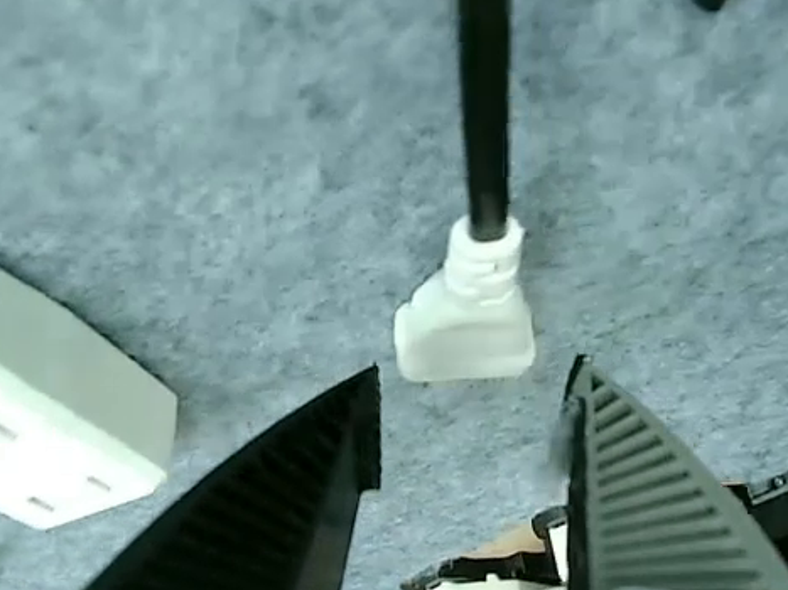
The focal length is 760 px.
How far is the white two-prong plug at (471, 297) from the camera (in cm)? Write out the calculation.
True size ≈ 2.0 cm
Opposite edges: (408, 301), (524, 295)
Size in the image = √((524 − 408)² + (301 − 295)²) = 116 px
Distance from the camera = focal length × true size ÷ size in the image = 760 × 2.0 ÷ 116 = 13.1 cm
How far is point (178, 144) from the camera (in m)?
0.102
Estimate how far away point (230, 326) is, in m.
0.134
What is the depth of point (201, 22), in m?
0.089
